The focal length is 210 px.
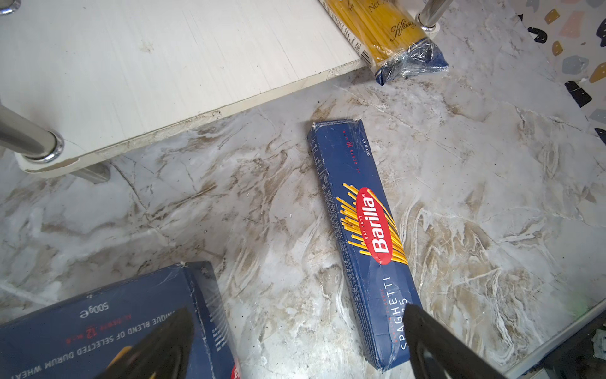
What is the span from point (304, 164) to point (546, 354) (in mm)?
392

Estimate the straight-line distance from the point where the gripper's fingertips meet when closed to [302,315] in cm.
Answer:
16.6

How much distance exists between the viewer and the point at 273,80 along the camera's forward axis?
0.237 meters

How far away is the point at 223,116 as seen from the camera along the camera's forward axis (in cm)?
22.9

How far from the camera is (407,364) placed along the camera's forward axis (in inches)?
9.70

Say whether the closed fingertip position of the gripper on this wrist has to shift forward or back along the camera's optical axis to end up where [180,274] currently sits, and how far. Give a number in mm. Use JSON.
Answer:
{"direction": "forward", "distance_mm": 74}

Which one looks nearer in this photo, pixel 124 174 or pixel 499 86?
pixel 124 174

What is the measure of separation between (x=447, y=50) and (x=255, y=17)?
1.152 ft

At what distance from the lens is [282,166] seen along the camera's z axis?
28.3cm

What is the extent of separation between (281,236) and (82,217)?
0.219m

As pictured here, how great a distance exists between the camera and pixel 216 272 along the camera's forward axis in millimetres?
240

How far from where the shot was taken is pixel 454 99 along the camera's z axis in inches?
14.16

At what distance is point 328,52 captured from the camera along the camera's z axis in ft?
0.852

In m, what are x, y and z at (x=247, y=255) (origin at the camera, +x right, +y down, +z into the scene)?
(-0.061, 0.065, 0.249)

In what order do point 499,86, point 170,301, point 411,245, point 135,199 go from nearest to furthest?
point 170,301, point 135,199, point 411,245, point 499,86

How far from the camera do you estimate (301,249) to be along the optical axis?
260mm

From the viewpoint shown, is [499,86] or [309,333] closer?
[309,333]

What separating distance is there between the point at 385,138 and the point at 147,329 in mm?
339

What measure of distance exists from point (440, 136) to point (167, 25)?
1.284 ft

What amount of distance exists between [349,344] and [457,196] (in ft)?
0.802

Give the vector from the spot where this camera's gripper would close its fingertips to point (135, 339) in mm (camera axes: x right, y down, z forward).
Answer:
(-121, 48, 61)

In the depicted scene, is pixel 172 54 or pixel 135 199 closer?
pixel 172 54

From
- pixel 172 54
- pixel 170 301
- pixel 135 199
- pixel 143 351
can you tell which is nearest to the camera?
pixel 143 351

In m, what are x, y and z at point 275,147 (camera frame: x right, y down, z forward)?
(-0.033, -0.062, 0.288)

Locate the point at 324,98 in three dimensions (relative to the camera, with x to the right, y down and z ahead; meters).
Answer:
(0.037, -0.138, 0.320)

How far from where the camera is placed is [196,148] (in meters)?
0.271

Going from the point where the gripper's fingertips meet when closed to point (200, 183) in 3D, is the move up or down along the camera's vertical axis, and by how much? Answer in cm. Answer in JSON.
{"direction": "up", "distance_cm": 6.6}
